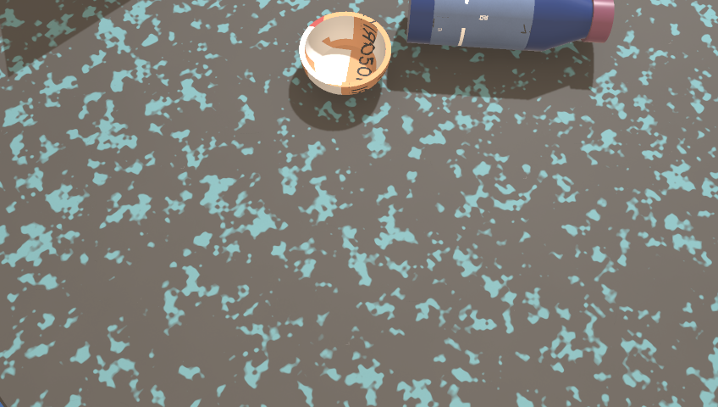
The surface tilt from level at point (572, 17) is 44 degrees.
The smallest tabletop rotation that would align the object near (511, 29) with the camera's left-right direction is 4 degrees.
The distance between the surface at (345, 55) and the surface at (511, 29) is 0.111 m.
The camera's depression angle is 66 degrees.
